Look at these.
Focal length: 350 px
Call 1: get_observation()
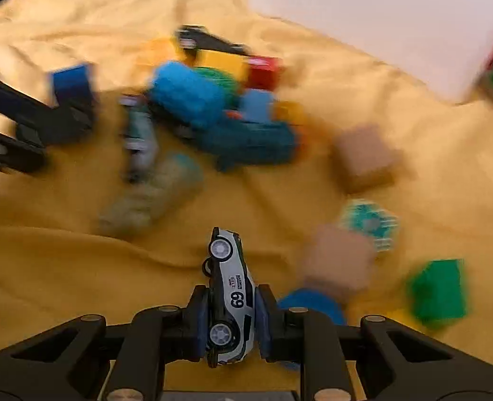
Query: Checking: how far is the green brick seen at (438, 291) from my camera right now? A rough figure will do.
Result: 14 centimetres.
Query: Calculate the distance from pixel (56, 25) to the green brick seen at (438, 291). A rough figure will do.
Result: 38 centimetres.
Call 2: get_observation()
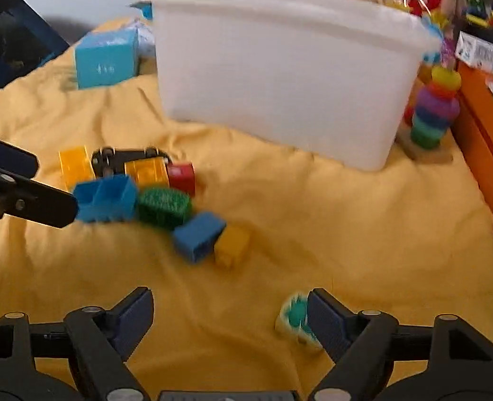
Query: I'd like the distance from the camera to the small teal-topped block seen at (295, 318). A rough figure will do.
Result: 17 centimetres.
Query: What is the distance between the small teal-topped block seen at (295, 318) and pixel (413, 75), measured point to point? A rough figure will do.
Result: 20 centimetres.
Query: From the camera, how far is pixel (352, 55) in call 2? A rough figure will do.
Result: 25 centimetres.
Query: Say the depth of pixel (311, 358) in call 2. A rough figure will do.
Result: 17 centimetres.
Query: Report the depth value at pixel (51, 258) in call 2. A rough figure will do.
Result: 20 centimetres.
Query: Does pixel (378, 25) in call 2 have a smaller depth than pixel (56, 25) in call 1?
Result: Yes.
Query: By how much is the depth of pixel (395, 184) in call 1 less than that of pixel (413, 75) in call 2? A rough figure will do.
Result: 4 centimetres.
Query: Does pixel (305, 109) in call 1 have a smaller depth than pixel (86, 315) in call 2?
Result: No.
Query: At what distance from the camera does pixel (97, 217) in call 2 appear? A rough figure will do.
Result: 22 centimetres.
